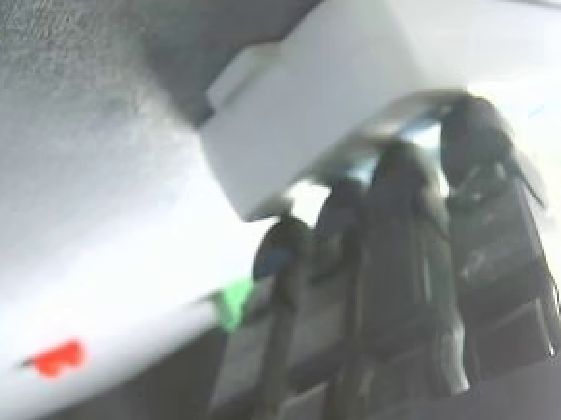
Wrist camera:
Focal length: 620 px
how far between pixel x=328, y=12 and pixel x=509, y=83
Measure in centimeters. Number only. 5.7
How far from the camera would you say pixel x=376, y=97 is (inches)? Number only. 6.3
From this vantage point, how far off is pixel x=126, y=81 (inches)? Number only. 6.2
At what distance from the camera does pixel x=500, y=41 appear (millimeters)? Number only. 202
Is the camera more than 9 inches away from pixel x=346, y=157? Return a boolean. False
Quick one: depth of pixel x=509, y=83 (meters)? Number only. 0.187
